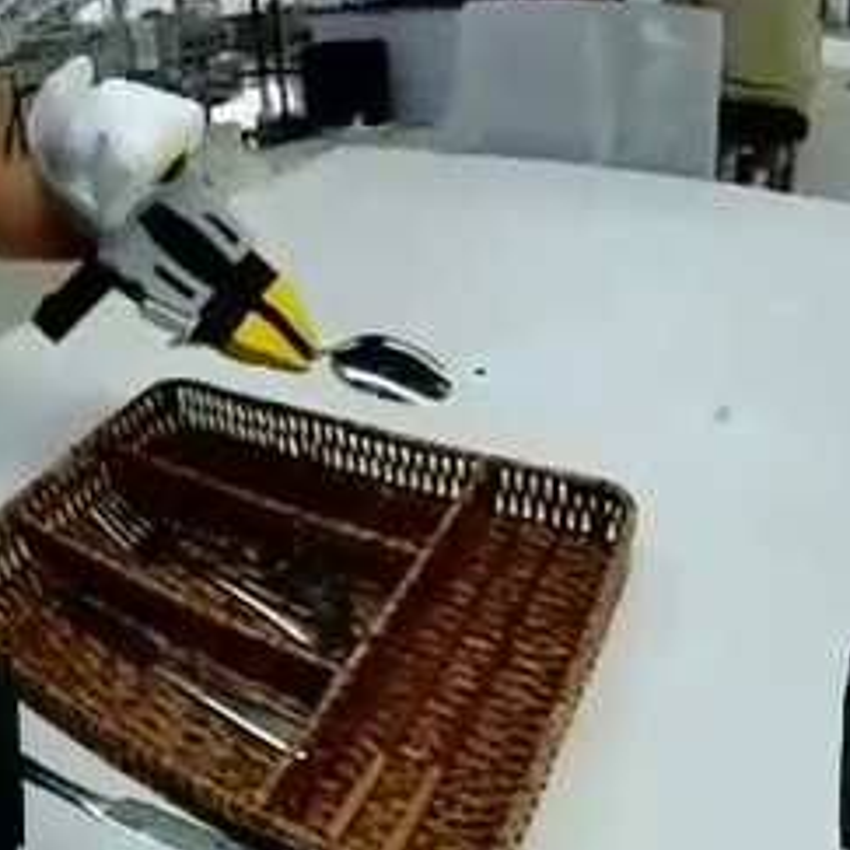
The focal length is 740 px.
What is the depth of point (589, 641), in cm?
31.7
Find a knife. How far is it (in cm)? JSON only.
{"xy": [141, 816], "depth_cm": 28.2}
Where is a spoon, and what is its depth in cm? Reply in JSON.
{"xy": [372, 362], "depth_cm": 38.6}
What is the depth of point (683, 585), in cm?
39.2
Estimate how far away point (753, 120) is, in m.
2.028
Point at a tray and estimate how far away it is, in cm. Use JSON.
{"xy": [484, 564], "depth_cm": 41.9}
